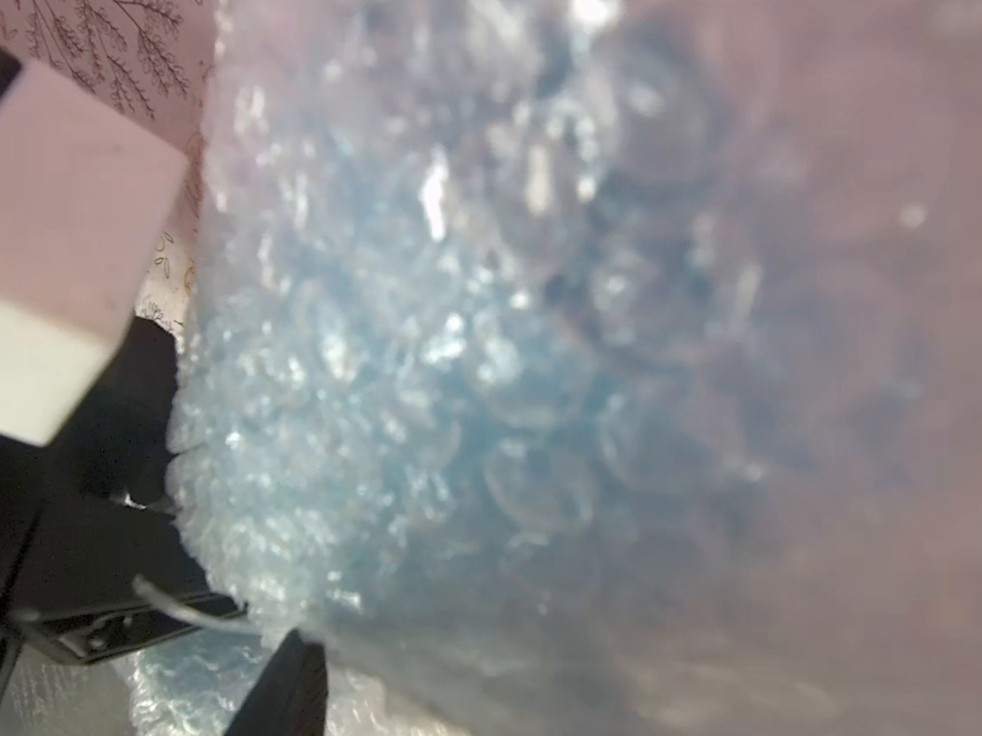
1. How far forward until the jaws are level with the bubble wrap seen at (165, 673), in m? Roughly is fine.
0.04m
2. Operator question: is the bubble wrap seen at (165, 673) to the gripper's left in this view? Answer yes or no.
yes
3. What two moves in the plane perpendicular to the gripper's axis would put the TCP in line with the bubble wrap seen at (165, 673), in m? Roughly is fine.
0.07m to the left, then 0.05m down
